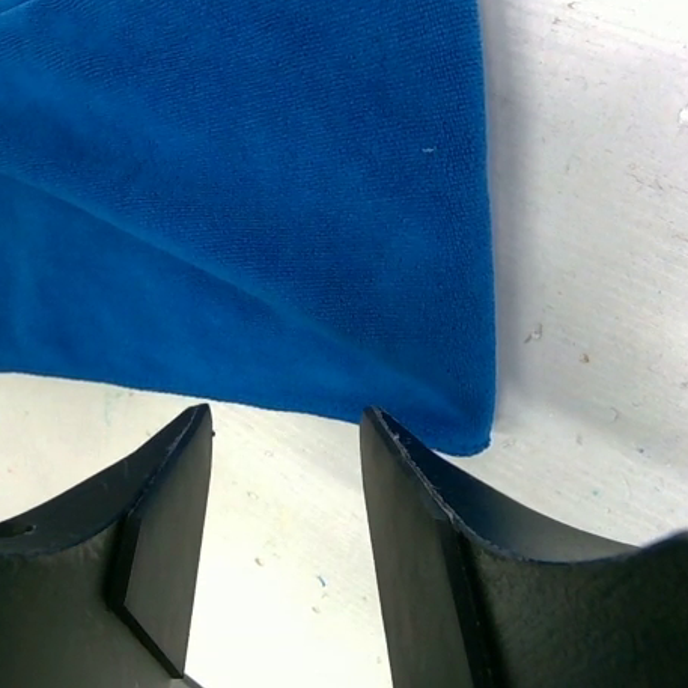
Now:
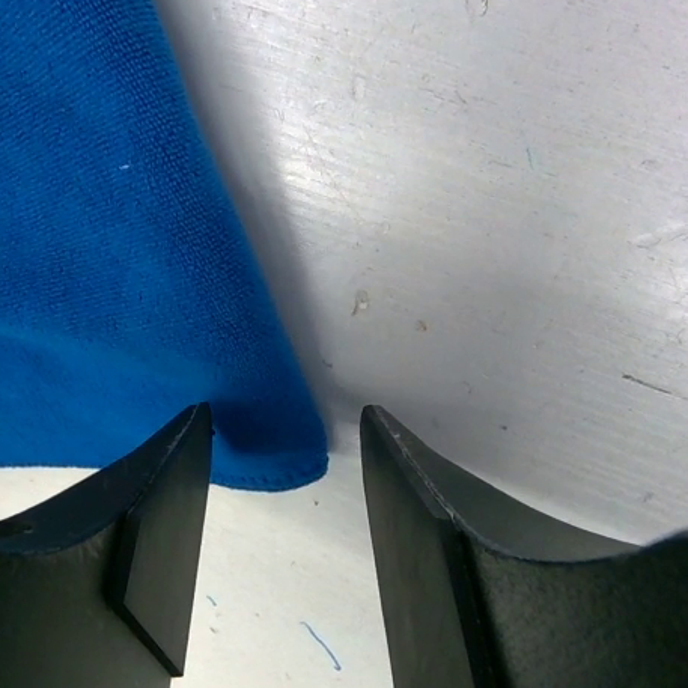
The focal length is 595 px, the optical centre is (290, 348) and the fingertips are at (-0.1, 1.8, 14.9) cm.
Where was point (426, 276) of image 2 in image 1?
[598, 318]
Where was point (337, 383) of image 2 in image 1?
[499, 396]
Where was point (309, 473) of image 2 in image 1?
[469, 449]
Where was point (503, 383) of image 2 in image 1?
[648, 413]
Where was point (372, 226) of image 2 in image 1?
[559, 273]
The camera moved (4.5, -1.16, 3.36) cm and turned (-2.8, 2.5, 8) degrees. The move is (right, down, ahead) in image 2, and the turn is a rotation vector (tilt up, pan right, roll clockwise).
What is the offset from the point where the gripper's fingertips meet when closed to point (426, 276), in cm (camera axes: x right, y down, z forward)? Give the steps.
Same point in image 1: (598, 318)
Lens distortion: small
Without the rotation = (598, 318) rotated by (2.8, -2.5, -8) degrees = (558, 250)
Shift in x = 558 - 426 = 132 px
Pixels from centre = 558 - 290 = 268 px
Depth = (focal length * move right - pixels from centre * move ahead) / shift = (595 * 4.5 - 268 * 3.36) / 132 = (2677.5 - 900.48) / 132 = 1777.02 / 132 = 13.5 cm
Right of the camera = (x - centre x) * depth / focal length = (426 - 290) * 13.5 / 595 = 3.1 cm
Down from the camera = (y - centre y) * depth / focal length = (276 - 348) * 13.5 / 595 = -1.6 cm
From the fingertips = (right, down, depth) - fingertips = (3.1, -1.6, 13.5) - (-0.1, 1.8, 14.9) = (3.2, -3.4, -1.4) cm
Would closing now pinch that exact spot? no
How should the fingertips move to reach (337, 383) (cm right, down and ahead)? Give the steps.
Same point in image 1: (499, 396)
Lens distortion: small
Without the rotation = (499, 396) rotated by (2.8, -2.5, -8) degrees = (473, 339)
Shift in x = 473 - 337 = 136 px
Pixels from centre = 473 - 290 = 183 px
Depth = (focal length * move right - pixels from centre * move ahead) / shift = (595 * 4.5 - 183 * 3.36) / 136 = (2677.5 - 614.88) / 136 = 2062.62 / 136 = 15.2 cm
Right of the camera = (x - centre x) * depth / focal length = (337 - 290) * 15.2 / 595 = 1.2 cm
Down from the camera = (y - centre y) * depth / focal length = (383 - 348) * 15.2 / 595 = 0.9 cm
From the fingertips = (right, down, depth) - fingertips = (1.2, 0.9, 15.2) - (-0.1, 1.8, 14.9) = (1.3, -0.9, 0.3) cm
Would closing now pinch that exact spot? maybe
